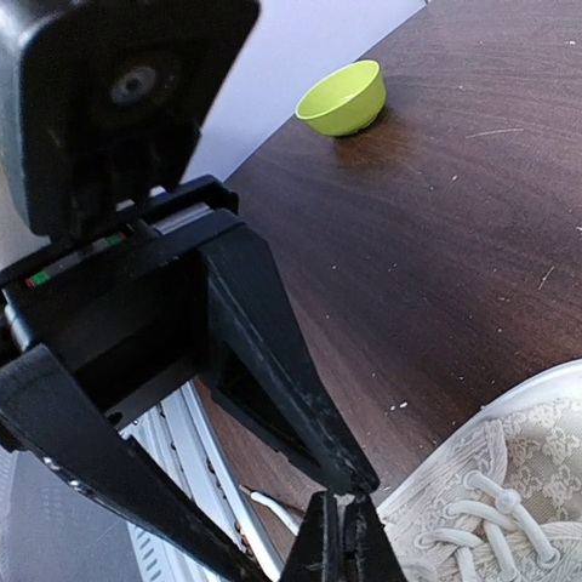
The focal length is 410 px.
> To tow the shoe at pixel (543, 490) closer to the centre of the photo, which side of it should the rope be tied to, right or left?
Left.
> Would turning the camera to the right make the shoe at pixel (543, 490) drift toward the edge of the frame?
No.
